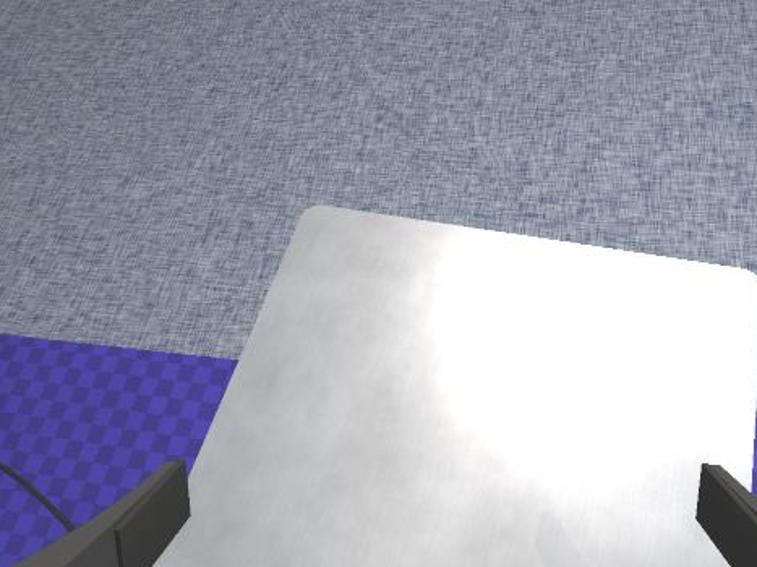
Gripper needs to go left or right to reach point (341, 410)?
left
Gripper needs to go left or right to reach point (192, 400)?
left
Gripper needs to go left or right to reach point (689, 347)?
right
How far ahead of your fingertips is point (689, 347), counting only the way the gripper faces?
29.6 centimetres
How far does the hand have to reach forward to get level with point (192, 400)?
32.2 centimetres
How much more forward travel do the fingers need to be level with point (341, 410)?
30.0 centimetres
